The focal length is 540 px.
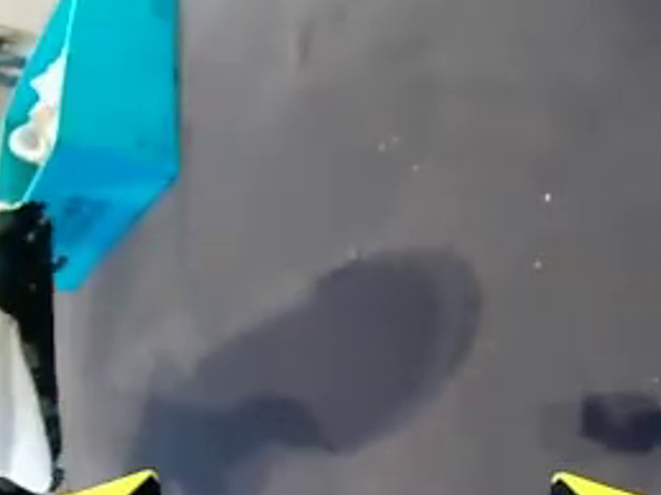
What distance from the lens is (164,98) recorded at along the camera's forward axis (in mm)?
564

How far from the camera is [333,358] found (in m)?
0.350

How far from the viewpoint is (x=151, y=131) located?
53.4 centimetres

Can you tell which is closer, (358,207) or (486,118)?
(486,118)

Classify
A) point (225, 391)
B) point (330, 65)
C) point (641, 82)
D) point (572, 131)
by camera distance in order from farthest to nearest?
point (225, 391)
point (330, 65)
point (572, 131)
point (641, 82)

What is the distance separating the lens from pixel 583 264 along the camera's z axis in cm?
24.0

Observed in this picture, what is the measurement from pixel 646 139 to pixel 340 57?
0.770ft

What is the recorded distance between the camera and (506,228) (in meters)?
0.273

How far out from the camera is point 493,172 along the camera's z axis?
0.284 m

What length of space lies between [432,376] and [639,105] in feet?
0.607

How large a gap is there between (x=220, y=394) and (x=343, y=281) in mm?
169

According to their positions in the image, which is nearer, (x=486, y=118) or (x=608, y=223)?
(x=608, y=223)

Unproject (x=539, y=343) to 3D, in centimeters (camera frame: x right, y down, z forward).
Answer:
(10.5, 4.7, 25.1)

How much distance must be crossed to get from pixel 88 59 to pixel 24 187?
370 mm

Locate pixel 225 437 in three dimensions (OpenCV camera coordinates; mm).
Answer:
(-90, 159, 428)

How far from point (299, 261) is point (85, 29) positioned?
37.8 cm

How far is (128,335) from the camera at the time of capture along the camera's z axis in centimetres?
58.9

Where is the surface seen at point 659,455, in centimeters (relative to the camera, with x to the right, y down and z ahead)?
(15.0, 9.3, 19.7)

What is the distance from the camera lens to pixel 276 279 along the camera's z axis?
0.403 m

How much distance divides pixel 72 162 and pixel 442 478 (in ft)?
1.409

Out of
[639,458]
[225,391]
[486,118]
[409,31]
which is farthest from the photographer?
[225,391]

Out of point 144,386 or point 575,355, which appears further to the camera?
point 144,386

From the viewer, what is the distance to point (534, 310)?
0.839ft
